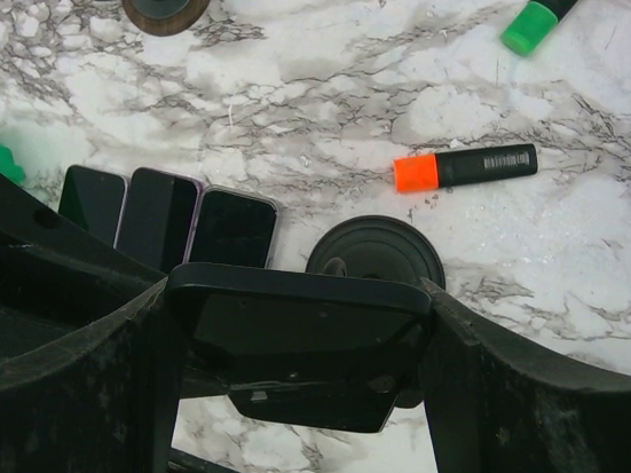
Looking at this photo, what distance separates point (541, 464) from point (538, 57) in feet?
1.17

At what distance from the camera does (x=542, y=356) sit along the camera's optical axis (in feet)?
0.26

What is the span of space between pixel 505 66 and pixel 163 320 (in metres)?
0.34

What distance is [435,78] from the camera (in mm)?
359

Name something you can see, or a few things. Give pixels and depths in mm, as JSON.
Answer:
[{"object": "phone stand", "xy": [376, 252], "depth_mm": 353}, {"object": "orange marker", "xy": [466, 166], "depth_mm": 337}]

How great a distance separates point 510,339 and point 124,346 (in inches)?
3.14

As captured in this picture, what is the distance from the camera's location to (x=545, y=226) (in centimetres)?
33.8

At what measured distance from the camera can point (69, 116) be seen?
1.437 ft

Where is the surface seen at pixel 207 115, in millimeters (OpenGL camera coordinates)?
(-97, 110, -403)

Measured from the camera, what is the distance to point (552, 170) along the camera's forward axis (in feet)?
1.11

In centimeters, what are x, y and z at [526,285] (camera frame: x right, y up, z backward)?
(16.1, -3.7, -34.0)

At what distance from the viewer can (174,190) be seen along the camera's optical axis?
0.40m

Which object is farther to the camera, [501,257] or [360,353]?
[501,257]

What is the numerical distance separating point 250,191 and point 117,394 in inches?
12.18

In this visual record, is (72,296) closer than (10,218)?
No

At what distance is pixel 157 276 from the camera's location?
16.9 centimetres

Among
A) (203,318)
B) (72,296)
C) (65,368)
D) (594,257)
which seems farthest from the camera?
(594,257)

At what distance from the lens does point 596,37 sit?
1.090ft
